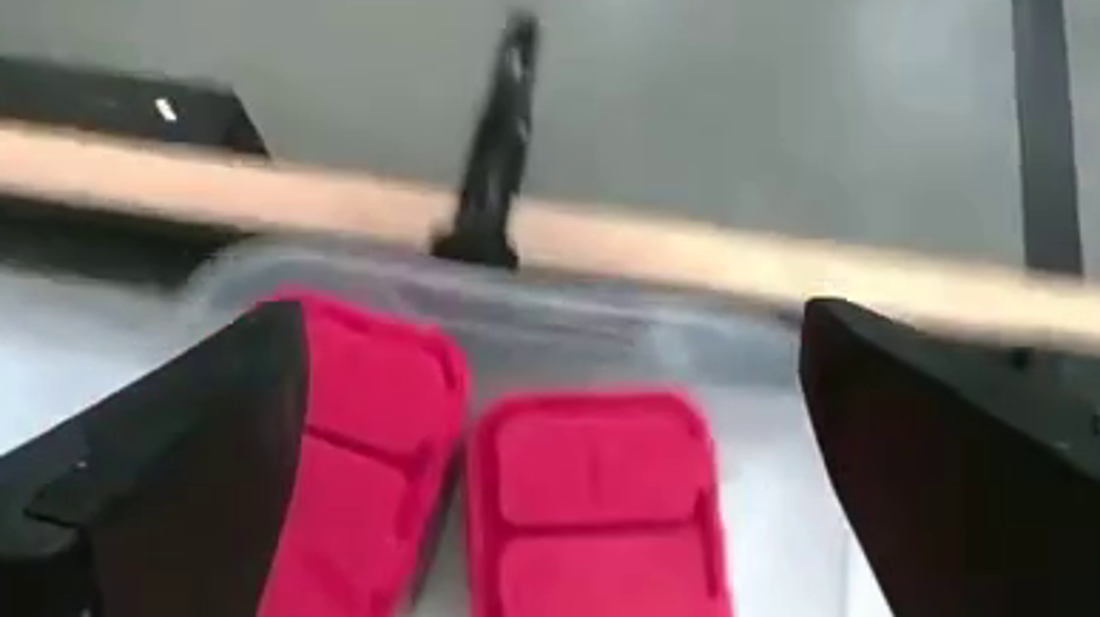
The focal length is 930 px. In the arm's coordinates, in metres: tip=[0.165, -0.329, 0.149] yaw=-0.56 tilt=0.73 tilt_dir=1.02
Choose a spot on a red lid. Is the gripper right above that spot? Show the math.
Red lid: at (595, 547)
Spot straight below the gripper: (536, 414)
Gap right in the picture ≈ 0.010 m
Gap up in the picture ≈ -0.024 m
Picture right, in the arm's axes = (cos(yaw), sin(yaw)) = (cos(-0.56), sin(-0.56)) = (0.847, -0.531)
Picture up, in the arm's axes = (-sin(yaw), cos(yaw)) = (0.531, 0.847)
Move = gap right × picture right + gap up × picture up = 0.010 × (0.847, -0.531) + (-0.024) × (0.531, 0.847) = (-0.004, -0.026) m
Goal = tip + move = (0.165, -0.329) + (-0.004, -0.026) = (0.161, -0.355) m
Length of the move = √((-0.004)² + (-0.026)²) = 0.026 m
Lined up (within 0.02 m)? 0.026 ≥ 0.02, so no
